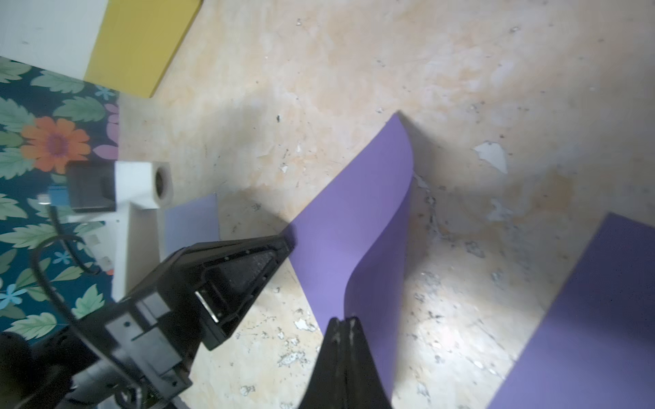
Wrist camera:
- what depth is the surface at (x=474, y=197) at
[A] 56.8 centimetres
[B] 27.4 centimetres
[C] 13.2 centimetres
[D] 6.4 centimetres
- C
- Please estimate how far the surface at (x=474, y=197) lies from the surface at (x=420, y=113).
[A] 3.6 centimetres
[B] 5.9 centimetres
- B
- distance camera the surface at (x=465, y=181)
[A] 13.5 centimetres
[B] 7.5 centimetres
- A
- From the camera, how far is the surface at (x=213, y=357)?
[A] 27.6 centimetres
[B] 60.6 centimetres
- A
